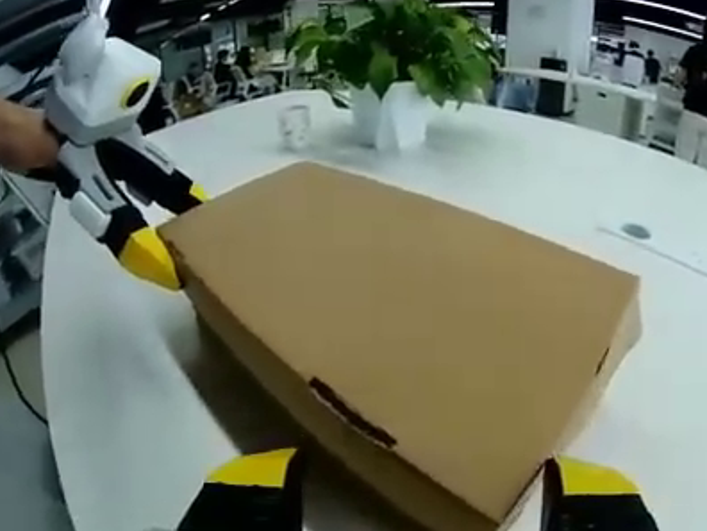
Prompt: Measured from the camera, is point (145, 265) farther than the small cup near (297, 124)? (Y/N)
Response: N

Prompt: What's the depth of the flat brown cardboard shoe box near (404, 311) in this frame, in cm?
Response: That's 14.9 cm.

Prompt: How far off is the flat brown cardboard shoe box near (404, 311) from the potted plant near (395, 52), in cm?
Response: About 52.8 cm.

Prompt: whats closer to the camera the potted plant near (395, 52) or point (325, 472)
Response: Closer: point (325, 472)

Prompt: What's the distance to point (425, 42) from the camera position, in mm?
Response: I'd estimate 530 mm.

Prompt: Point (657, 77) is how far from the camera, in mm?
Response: I'd estimate 3768 mm.

